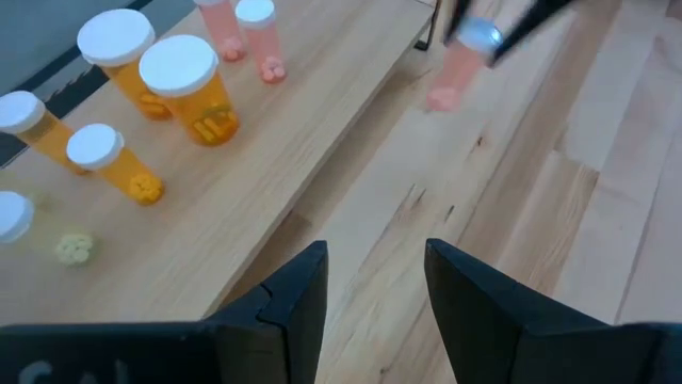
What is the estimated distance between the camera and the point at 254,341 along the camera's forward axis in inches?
1.79

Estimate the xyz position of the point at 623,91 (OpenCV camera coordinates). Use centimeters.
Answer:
(27.7, -10.3, 33.8)

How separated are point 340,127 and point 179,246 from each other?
5.61 inches

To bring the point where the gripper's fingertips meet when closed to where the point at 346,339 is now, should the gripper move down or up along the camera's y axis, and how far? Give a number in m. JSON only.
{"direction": "down", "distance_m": 0.084}

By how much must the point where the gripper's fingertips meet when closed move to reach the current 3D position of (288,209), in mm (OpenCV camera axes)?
(-50, -9, 136)

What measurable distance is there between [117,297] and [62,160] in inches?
4.08

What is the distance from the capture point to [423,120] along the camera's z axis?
326 millimetres

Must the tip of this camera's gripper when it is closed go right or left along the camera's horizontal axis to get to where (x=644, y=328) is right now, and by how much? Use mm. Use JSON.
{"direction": "right", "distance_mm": 22}

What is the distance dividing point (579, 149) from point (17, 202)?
1.328ft

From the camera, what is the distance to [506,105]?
33.2cm

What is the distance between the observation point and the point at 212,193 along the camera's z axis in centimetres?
24.4

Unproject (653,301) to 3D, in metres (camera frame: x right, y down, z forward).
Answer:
(0.230, 0.079, 0.254)

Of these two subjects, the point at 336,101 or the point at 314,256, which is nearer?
the point at 314,256

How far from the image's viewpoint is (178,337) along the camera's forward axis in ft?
0.12

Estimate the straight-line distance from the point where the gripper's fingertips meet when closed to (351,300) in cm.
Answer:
15.9

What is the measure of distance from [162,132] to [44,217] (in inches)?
3.82

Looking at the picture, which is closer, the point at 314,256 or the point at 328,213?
the point at 314,256

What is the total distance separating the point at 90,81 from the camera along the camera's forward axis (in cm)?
145.2

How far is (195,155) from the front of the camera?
0.845 feet

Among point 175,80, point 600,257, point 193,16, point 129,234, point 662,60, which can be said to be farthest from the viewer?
point 662,60

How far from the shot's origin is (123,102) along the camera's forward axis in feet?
0.91

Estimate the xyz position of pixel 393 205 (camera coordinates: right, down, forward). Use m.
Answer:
(0.041, 0.008, 0.289)

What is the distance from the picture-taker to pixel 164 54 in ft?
0.69

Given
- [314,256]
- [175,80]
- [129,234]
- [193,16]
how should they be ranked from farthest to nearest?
[193,16] → [129,234] → [175,80] → [314,256]

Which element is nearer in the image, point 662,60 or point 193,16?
point 193,16

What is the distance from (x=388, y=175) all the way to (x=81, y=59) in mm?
1804

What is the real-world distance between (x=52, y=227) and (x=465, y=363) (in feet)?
0.91
